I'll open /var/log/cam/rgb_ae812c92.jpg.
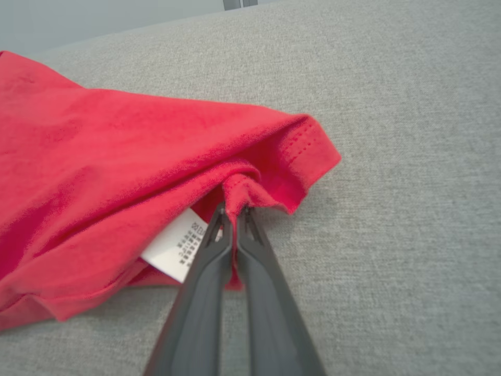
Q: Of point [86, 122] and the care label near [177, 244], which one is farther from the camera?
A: point [86, 122]
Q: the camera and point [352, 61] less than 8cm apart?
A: No.
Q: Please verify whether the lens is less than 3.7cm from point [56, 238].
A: No.
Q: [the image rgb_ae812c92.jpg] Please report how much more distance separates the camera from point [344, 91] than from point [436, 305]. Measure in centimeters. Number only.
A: 6.8
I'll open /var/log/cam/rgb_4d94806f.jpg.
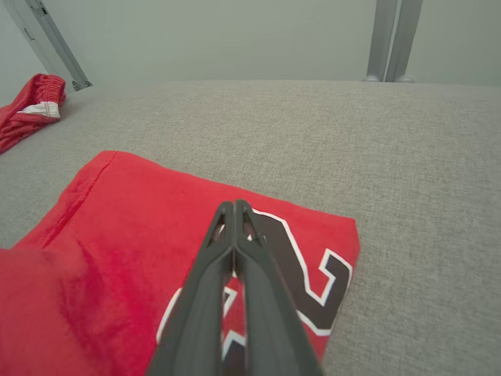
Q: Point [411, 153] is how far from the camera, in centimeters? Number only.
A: 21.3
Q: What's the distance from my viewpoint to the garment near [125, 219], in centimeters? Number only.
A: 17.3
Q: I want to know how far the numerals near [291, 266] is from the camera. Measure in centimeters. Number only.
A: 12.9
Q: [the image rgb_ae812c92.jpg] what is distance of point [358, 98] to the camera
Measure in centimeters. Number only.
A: 16.5
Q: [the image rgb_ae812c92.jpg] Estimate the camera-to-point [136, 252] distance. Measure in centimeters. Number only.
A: 8.7
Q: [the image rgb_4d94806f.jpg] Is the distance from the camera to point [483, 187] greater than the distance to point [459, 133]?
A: No.
